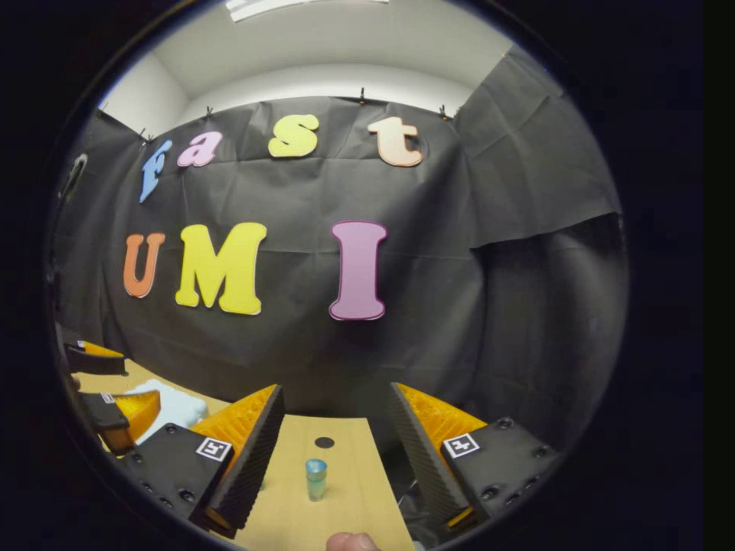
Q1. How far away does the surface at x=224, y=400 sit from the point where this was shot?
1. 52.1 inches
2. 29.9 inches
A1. 2. 29.9 inches

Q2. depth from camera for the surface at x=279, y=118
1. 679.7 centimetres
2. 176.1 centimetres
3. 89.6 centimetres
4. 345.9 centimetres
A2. 3. 89.6 centimetres

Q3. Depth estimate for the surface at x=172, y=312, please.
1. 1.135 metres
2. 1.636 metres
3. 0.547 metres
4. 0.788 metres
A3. 4. 0.788 metres

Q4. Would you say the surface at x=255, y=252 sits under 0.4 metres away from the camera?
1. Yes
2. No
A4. 2. No

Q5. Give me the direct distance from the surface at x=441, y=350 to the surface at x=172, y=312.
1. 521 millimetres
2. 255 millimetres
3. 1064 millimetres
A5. 3. 1064 millimetres

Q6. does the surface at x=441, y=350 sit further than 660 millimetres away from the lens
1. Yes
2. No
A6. 1. Yes

